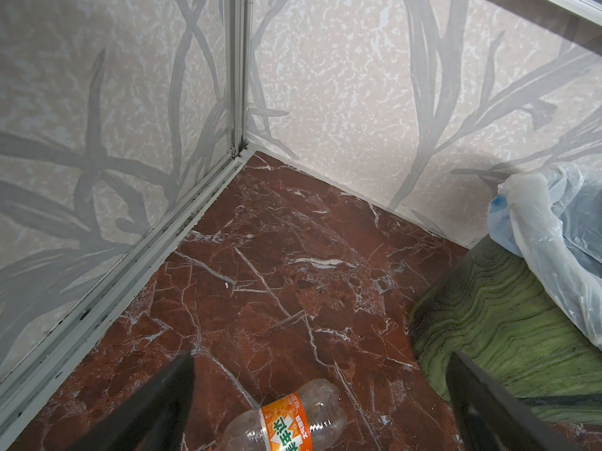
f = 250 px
Judging by eye, the surface at [462, 111] is 40.4 cm from the camera.
The nearer to the camera, of the surface at [99, 106] and the surface at [508, 86], is the surface at [99, 106].
The surface at [462, 111] and the surface at [99, 106] sit about 51.2 cm from each other.
